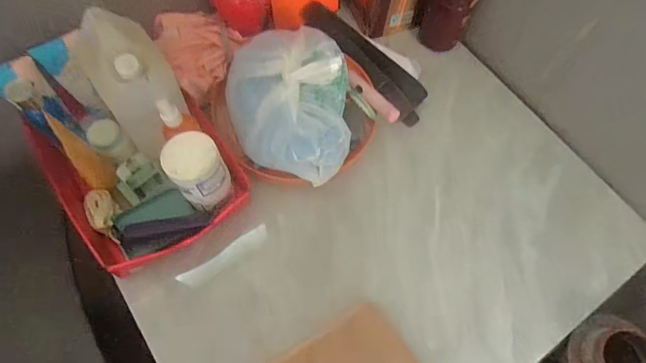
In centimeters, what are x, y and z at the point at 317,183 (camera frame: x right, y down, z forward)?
(-0.9, 0.3, 66.1)

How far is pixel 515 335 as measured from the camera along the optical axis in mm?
623

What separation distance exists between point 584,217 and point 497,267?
0.655ft

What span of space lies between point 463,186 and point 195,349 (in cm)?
51.0

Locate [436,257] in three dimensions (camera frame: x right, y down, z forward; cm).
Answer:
(18.8, 12.6, 67.2)

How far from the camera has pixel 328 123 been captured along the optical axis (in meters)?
0.64

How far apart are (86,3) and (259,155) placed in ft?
1.27

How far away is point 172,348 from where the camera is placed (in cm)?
60.1

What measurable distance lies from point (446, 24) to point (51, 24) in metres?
0.67

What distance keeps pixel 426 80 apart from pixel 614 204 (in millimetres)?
406

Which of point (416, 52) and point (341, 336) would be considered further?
point (416, 52)

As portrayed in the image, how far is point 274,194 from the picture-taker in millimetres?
679

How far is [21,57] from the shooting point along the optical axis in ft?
1.90

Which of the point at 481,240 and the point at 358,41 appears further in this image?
the point at 358,41

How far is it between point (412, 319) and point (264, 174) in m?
0.33

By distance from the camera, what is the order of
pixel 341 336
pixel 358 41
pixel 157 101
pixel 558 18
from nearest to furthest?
pixel 157 101, pixel 341 336, pixel 558 18, pixel 358 41

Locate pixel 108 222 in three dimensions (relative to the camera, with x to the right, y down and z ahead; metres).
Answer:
(-0.330, 0.063, 0.626)

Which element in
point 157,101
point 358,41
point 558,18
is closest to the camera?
point 157,101

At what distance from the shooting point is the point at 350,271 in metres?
0.65

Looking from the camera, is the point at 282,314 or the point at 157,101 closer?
the point at 157,101

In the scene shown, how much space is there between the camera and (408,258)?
664 millimetres

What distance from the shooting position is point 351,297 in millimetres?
638

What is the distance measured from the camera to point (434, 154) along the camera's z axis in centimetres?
74.0
